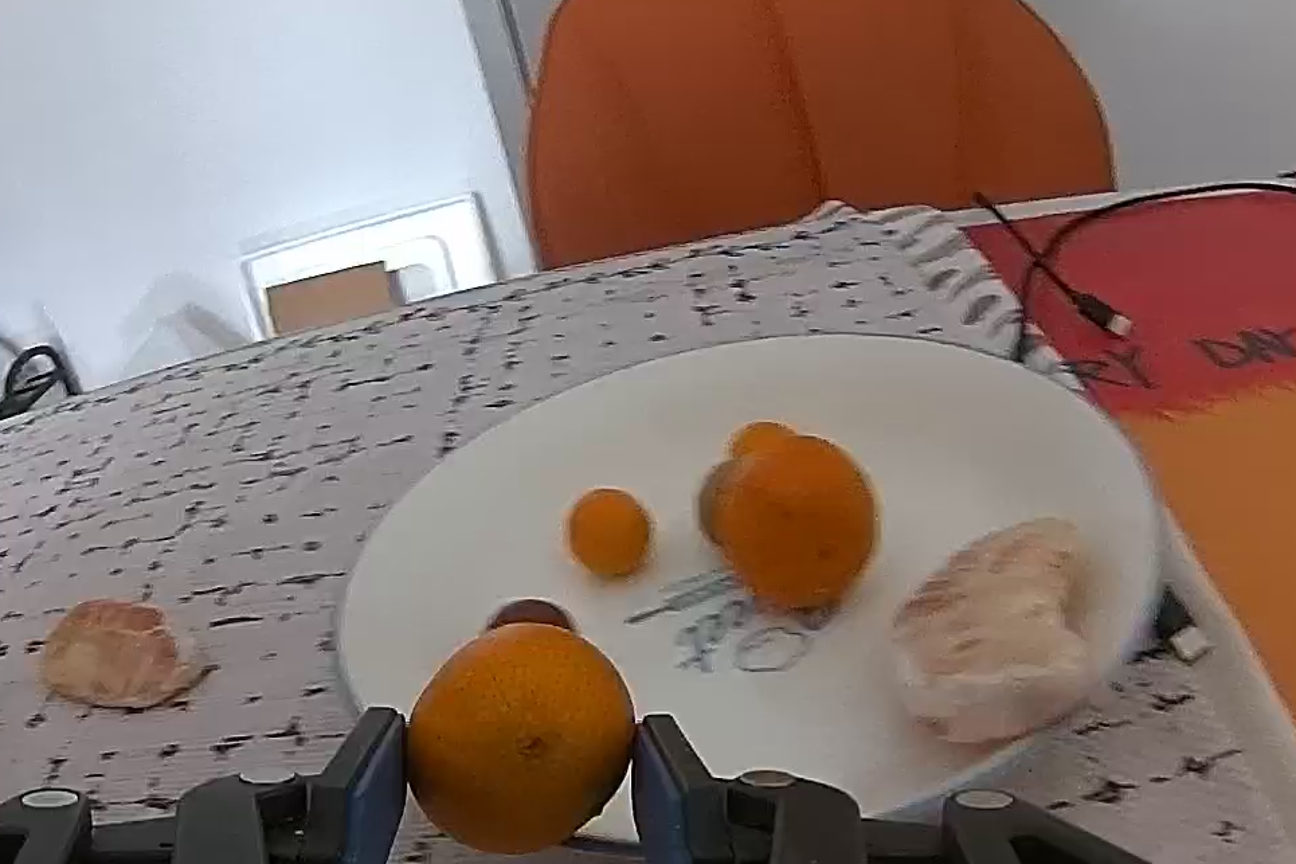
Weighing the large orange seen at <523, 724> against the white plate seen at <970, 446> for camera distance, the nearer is the large orange.
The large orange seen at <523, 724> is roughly 3.2 cm across.
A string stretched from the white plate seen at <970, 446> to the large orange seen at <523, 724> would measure 19.4 cm.
